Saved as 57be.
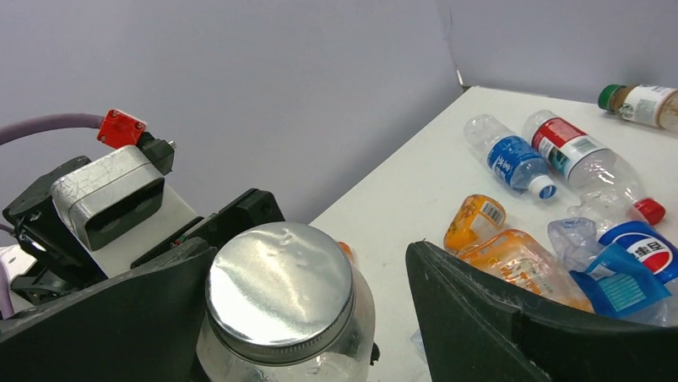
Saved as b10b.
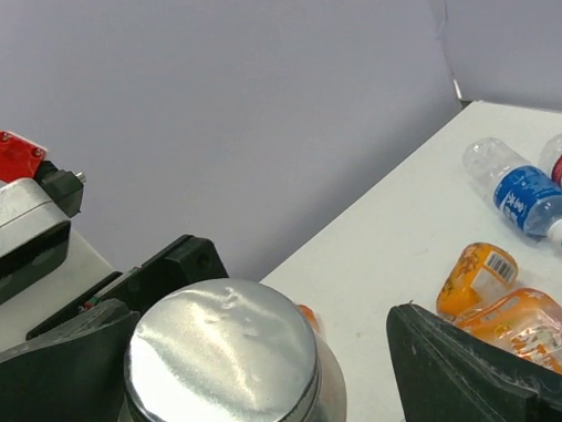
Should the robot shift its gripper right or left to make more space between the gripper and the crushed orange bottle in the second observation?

left

